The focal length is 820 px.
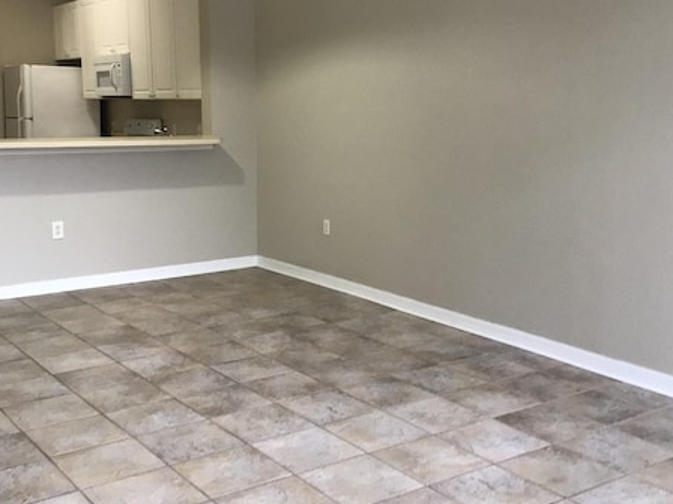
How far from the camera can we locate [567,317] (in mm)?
3769

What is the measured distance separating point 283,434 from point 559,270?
61.6 inches

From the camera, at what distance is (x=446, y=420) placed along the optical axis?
3.10m

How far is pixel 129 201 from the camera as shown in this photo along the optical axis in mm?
5393

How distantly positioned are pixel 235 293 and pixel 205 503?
2.71 metres

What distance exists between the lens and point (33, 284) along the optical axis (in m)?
5.06

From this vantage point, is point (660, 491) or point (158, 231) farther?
point (158, 231)

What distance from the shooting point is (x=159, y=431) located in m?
3.00

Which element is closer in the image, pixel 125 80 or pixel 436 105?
pixel 436 105

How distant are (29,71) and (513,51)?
4827mm

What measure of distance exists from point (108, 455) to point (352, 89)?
279 cm

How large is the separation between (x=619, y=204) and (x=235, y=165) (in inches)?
119

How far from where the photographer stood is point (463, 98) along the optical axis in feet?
13.5

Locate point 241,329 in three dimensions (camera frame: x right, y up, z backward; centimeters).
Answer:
(-50, -41, -431)

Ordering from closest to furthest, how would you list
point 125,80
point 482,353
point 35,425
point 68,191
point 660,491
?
point 660,491 < point 35,425 < point 482,353 < point 68,191 < point 125,80

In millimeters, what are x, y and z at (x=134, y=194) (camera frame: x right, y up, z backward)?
(-1344, 385, -5402)

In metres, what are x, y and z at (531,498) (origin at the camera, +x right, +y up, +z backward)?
(0.59, -0.74, -2.50)

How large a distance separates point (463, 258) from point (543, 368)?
0.80 m

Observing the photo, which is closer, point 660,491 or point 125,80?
point 660,491

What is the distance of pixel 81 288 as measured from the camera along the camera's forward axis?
17.1 ft

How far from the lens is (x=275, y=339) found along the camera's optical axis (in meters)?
4.14

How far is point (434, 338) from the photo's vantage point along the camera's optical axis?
417 cm

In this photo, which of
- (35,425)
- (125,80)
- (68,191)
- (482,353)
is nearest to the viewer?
(35,425)
